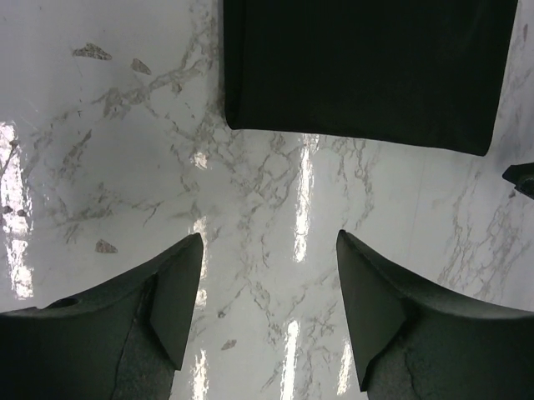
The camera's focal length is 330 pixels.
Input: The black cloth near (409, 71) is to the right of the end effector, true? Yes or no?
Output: Yes.
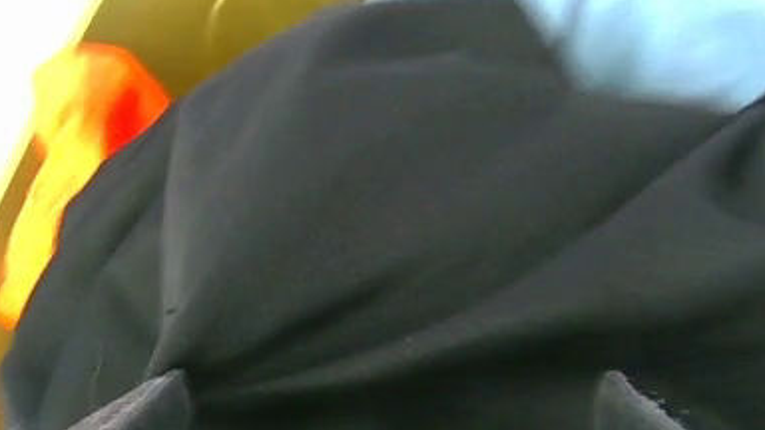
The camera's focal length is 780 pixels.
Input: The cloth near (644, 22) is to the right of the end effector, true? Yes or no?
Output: Yes.
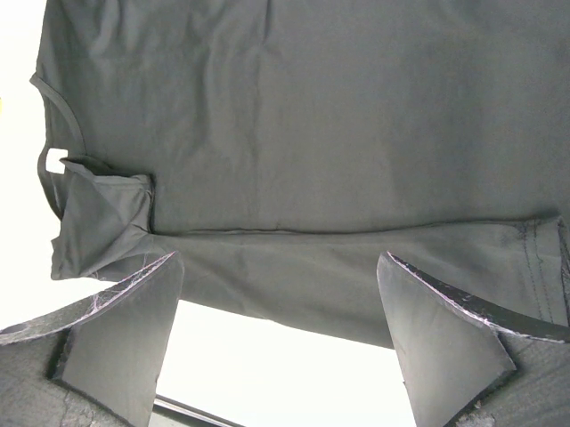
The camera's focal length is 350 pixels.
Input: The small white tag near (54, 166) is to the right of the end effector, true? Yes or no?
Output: No.
